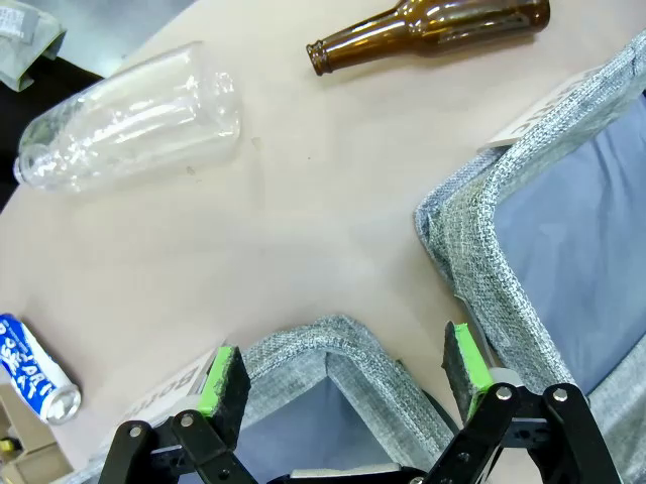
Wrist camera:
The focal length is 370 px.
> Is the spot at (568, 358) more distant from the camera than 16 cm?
yes
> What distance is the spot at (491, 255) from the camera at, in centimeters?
~12.3 cm
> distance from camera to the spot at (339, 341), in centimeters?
~17.6 cm
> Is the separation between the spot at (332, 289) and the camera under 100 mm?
no
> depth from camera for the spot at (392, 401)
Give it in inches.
~6.7 in
